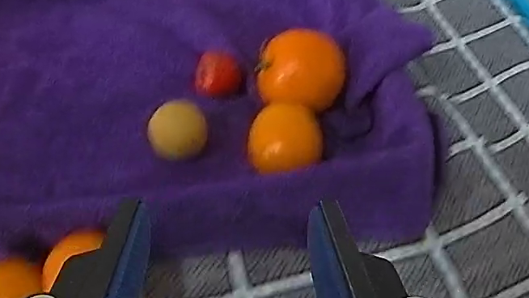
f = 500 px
Toward which side of the frame must the purple terry towel located at <58, 23> be moved to get to the little red fruit located at <217, 73>? Select left or right.
(a) left
(b) right
b
Keeping the purple terry towel located at <58, 23> where it is, which way must the pale yellowish fruit located at <177, 129> be moved to reach it, right or left?
(a) right
(b) left
b
In terms of width, is the pale yellowish fruit located at <177, 129> smaller than 0.55 in?
(a) Yes
(b) No
b
Down or up: in the picture, where is the purple terry towel located at <58, 23> compared with the little red fruit located at <217, 73>?
(a) up
(b) down
a
On screen, must the pale yellowish fruit located at <177, 129> move down or up to reach the little red fruit located at <217, 73>?
(a) down
(b) up
b
